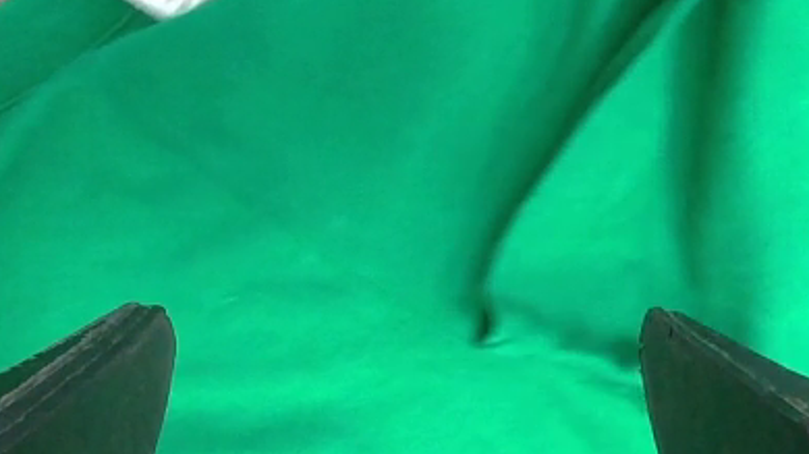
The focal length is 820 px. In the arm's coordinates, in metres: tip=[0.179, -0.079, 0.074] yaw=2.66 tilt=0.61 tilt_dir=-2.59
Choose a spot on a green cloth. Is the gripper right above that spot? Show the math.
Green cloth: pixel (621, 23)
Going straight down, the gripper lands at: (323, 220)
Error right in the image ≈ 0.077 m
Error up in the image ≈ 0.047 m
Image right, in the arm's axes = (cos(yaw), sin(yaw)) = (cos(2.66), sin(2.66)) = (-0.886, 0.463)
Image up, in the arm's axes = (-sin(yaw), cos(yaw)) = (-0.463, -0.886)
Move = error right × image right + error up × image up = 0.077 × (-0.886, 0.463) + 0.047 × (-0.463, -0.886) = (-0.090, -0.006) m
Goal = tip + move = (0.179, -0.079) + (-0.090, -0.006) = (0.089, -0.085) m
Distance to move = √((-0.090)² + (-0.006)²) = 0.090 m
Lined up (within 0.02 m)? 0.090 ≥ 0.02, so no
